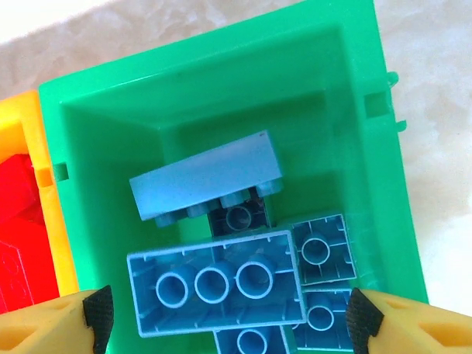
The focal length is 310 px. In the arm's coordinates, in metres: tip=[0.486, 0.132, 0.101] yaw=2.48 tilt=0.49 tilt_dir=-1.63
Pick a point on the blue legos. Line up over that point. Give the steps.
Blue legos: pixel (215, 283)
Going straight down, the gripper lands at: (240, 287)
Error right in the image ≈ -0.011 m
Error up in the image ≈ -0.002 m
Image right, in the arm's axes = (cos(yaw), sin(yaw)) = (cos(2.48), sin(2.48)) = (-0.789, 0.614)
Image up, in the arm's axes = (-sin(yaw), cos(yaw)) = (-0.614, -0.789)
Move = error right · image right + error up · image up = -0.011 · (-0.789, 0.614) + (-0.002) · (-0.614, -0.789) = (0.010, -0.005) m
Goal = tip + move = (0.486, 0.132) + (0.010, -0.005) = (0.496, 0.127) m
Distance to move = √(0.010² + (-0.005)²) = 0.011 m
Lined up already (within 0.02 m)? 0.011 < 0.02, so yes
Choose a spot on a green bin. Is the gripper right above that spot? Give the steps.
Green bin: pixel (211, 93)
Going straight down, the gripper lands at: (240, 287)
Error right in the image ≈ -0.020 m
Error up in the image ≈ 0.074 m
Image right, in the arm's axes = (cos(yaw), sin(yaw)) = (cos(2.48), sin(2.48)) = (-0.789, 0.614)
Image up, in the arm's axes = (-sin(yaw), cos(yaw)) = (-0.614, -0.789)
Move = error right · image right + error up · image up = -0.020 · (-0.789, 0.614) + 0.074 · (-0.614, -0.789) = (-0.030, -0.071) m
Goal = tip + move = (0.486, 0.132) + (-0.030, -0.071) = (0.456, 0.061) m
Distance to move = √((-0.030)² + (-0.071)²) = 0.077 m
Lined up (within 0.02 m)? 0.077 ≥ 0.02, so no
